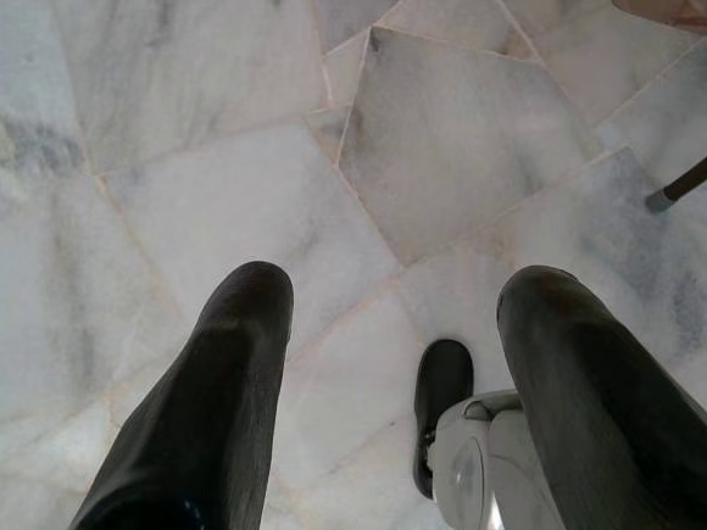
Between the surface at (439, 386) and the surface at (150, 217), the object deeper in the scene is the surface at (150, 217).
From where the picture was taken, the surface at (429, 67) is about 67.1 cm away.
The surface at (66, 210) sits 70.0 cm from the camera.
